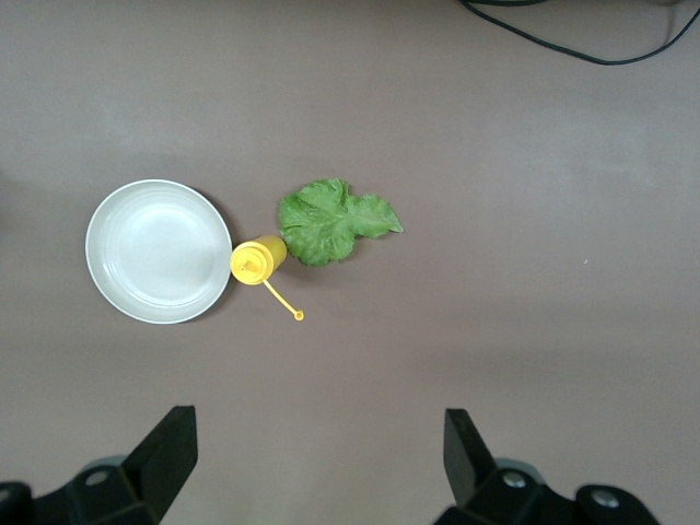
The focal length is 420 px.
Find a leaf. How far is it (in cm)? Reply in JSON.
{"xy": [322, 218], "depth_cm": 58.6}
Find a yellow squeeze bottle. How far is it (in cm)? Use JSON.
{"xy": [256, 257], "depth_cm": 45.2}
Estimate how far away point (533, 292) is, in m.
0.620
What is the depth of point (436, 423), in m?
0.647
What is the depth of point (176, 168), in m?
0.581
